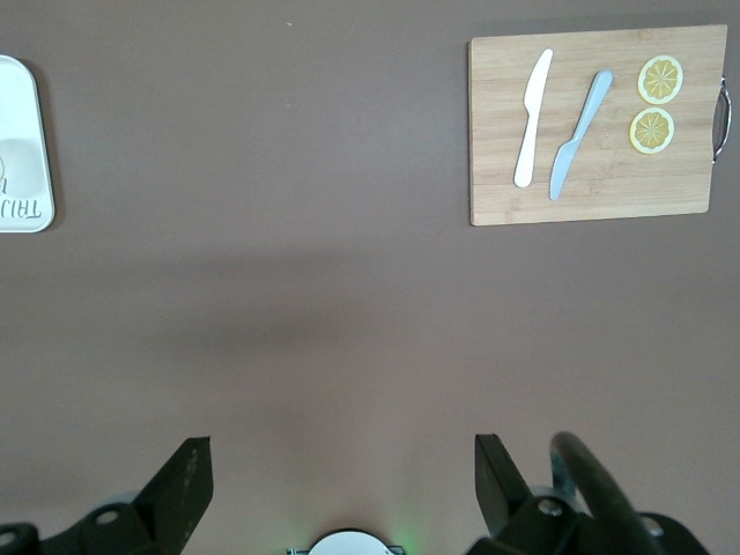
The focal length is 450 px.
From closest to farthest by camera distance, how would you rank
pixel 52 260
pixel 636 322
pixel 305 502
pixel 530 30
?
pixel 530 30 < pixel 52 260 < pixel 636 322 < pixel 305 502

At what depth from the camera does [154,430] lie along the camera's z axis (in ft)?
2.187

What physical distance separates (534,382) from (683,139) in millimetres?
393

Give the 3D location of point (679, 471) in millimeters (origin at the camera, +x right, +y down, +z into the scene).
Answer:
(494, 309, 714)

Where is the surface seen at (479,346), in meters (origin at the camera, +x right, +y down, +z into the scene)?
(0.156, 0.098, 0.657)

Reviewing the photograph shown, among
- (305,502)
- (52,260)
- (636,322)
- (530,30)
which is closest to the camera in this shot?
(530,30)

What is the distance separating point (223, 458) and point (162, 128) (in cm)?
48.3

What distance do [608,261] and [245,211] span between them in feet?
1.690

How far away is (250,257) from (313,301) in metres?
0.107

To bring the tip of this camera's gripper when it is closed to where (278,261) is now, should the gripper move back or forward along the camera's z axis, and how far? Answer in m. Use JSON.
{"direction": "forward", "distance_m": 0.458}

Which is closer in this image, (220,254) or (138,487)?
(220,254)

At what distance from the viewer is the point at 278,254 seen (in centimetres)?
61.9

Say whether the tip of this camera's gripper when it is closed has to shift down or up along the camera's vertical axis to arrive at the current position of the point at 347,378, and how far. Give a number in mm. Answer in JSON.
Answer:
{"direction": "down", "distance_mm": 87}

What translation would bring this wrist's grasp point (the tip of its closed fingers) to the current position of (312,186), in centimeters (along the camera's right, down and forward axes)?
(-7.0, -18.4, 43.8)

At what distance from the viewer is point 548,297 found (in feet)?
2.117

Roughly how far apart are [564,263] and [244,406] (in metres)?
0.511

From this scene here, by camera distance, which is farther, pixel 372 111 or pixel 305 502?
pixel 305 502

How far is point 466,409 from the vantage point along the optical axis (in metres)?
0.678

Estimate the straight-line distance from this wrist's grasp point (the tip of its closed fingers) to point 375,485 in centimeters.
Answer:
59.6

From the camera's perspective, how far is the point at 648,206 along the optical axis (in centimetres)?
61.5

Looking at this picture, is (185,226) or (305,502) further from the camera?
(305,502)

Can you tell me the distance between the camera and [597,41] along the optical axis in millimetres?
568

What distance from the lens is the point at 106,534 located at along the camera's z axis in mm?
97

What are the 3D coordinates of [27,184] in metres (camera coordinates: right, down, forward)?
(-0.456, -0.125, 0.584)

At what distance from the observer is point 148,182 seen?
59.3cm

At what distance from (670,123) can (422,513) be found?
26.62 inches

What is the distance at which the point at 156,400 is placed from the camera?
657mm
